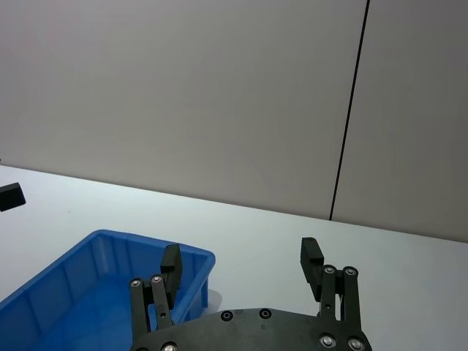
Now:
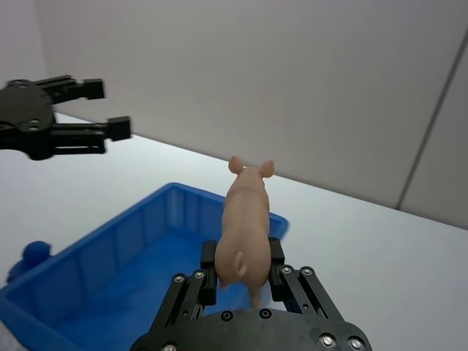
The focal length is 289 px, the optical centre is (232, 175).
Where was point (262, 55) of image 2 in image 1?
[184, 89]
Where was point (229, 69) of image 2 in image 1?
[154, 103]
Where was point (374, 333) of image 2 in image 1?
out of view
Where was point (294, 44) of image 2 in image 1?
[211, 76]
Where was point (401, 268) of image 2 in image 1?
hidden
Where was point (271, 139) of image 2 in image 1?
[205, 167]
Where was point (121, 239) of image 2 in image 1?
[40, 303]
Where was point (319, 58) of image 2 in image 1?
[236, 87]
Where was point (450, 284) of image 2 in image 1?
[375, 286]
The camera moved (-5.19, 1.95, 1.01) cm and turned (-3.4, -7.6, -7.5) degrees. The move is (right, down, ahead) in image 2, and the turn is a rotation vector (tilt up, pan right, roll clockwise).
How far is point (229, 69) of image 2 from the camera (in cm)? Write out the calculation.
In image 1: (154, 103)
Lens distortion: small
Corrected for the turn = (154, 103) rotated by (3.4, 7.6, 7.5) degrees = (204, 79)
Disparity in x = 204 - 229 = -25 px
Pixels from centre = 204 - 232 = -28 px
Depth = (focal length * move right - pixels from centre * move ahead) / disparity = (289 * (-5.19) - (-28) * 1.01) / (-25) = (-1499.91 - (-28.28)) / (-25) = -1471.63 / (-25) = 58.9 cm
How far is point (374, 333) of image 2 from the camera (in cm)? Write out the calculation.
In image 1: out of view, so can't triangulate
Estimated depth ≈ 30.2 cm
